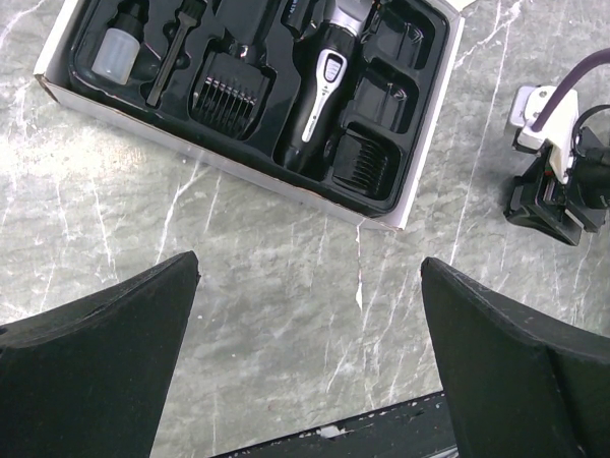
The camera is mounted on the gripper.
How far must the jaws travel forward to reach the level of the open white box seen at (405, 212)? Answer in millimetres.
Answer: Around 134 mm.
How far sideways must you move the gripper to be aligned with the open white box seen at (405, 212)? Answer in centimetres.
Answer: Right: 7.2 cm.
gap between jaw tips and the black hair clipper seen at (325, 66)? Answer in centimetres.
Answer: Around 21.3 cm.
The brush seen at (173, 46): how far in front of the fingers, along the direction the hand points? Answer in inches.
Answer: Around 6.9 in.
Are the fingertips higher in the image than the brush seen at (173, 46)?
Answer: No.
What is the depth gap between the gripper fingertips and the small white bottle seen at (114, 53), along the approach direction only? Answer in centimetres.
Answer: Around 15.5 cm.
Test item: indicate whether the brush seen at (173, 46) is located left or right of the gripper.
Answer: Left.
